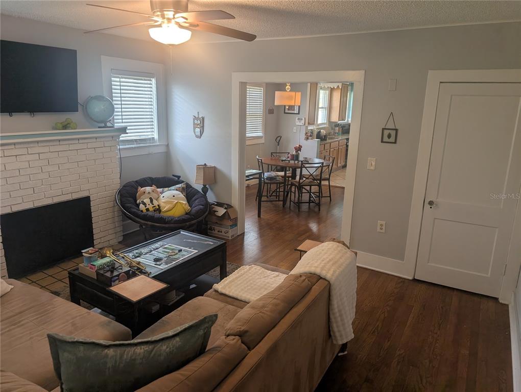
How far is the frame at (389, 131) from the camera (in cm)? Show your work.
Edges: (391, 111), (389, 143)
Real size ≈ 32.2 cm
Size in the image = √((391 − 389)² + (143 − 111)²) = 32 px
Focal length ≈ 360 px
Distance = focal length × real size / size in the image = 360 × 32.2 / 32 = 362.3 cm
